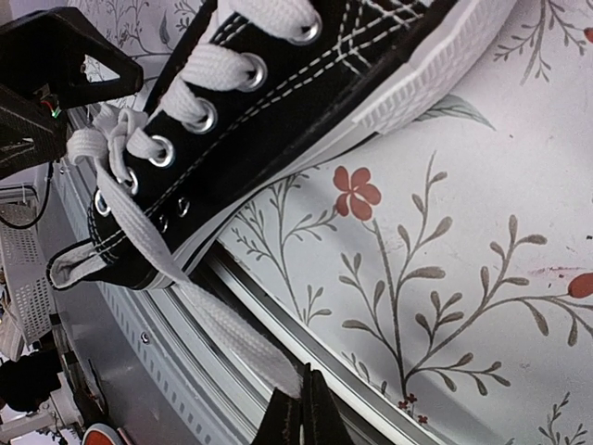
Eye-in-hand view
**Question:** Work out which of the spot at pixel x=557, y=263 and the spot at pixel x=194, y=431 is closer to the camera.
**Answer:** the spot at pixel x=557, y=263

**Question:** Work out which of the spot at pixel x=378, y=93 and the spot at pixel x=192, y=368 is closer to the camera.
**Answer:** the spot at pixel x=378, y=93

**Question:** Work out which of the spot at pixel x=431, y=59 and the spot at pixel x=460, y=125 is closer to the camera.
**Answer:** the spot at pixel x=431, y=59

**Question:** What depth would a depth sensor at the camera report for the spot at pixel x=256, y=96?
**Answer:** 0.074 metres

